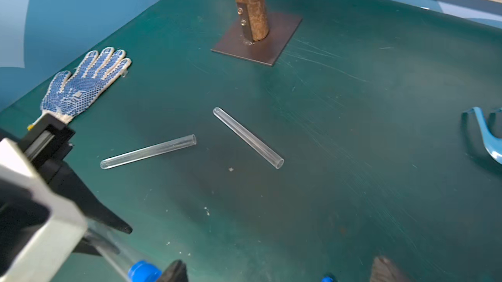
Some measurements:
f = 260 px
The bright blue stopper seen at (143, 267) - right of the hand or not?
no
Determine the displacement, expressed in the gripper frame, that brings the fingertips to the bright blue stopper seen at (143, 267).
81 millimeters to the left, 54 millimeters down, 44 millimeters forward
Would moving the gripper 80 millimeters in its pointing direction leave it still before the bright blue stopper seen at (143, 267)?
no
